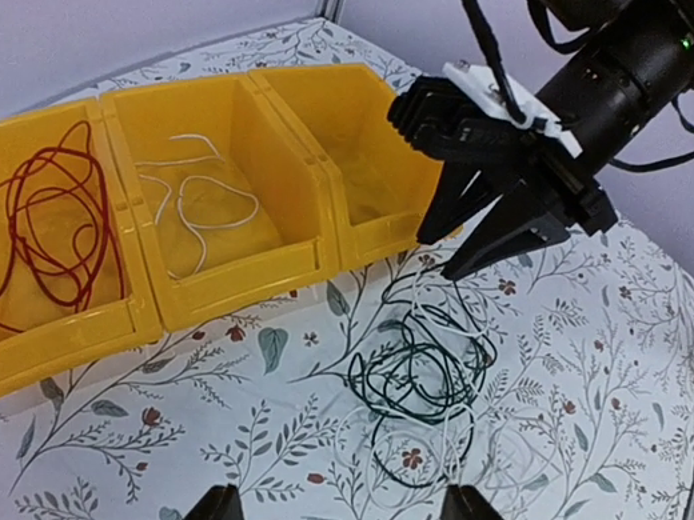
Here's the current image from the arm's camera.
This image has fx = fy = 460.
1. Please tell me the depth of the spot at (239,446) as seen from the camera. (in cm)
24.2 cm
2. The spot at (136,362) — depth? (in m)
0.255 m
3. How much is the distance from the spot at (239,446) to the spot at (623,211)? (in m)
0.593 m
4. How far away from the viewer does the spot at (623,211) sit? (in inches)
22.4 in
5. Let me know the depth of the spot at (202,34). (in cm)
53.1 cm
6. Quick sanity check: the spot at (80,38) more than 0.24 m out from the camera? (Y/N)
Y
